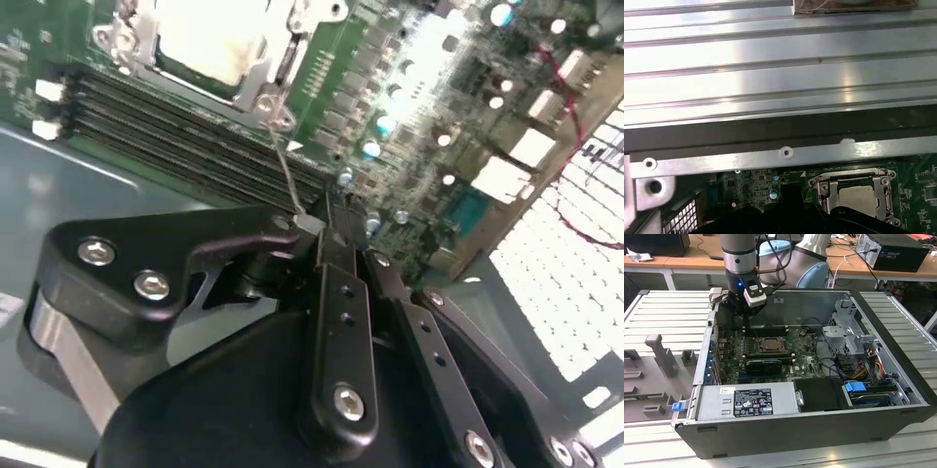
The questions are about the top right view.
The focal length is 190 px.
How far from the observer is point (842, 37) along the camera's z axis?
0.250 meters

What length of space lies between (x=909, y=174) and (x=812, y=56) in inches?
7.26

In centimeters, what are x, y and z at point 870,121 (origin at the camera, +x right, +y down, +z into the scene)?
(3.3, 0.1, 7.1)

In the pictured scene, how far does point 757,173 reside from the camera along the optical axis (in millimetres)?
219

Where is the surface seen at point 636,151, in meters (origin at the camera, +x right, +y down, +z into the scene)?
(-0.052, 0.012, 0.070)

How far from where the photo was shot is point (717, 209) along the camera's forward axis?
205 millimetres

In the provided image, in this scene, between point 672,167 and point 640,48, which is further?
point 640,48

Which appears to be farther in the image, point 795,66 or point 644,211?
point 795,66

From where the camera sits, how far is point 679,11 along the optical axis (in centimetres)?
24.1

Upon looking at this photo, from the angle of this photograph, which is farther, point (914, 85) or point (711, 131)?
point (914, 85)

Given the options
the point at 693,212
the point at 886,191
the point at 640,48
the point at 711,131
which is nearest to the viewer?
the point at 711,131

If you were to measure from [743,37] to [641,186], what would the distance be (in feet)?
0.710

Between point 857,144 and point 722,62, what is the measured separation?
0.707 feet

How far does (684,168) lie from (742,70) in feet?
0.634

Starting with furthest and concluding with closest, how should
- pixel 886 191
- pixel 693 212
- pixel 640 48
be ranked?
pixel 640 48, pixel 886 191, pixel 693 212

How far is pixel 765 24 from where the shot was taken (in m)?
0.246

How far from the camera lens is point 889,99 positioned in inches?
9.89

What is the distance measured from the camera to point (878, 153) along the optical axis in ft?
0.237

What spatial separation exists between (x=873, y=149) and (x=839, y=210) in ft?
0.180

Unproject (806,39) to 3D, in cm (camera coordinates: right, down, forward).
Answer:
(3.5, -10.3, 24.8)

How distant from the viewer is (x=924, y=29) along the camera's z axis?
9.94 inches

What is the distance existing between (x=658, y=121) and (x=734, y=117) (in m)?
0.096

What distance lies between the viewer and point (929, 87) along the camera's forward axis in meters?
0.255
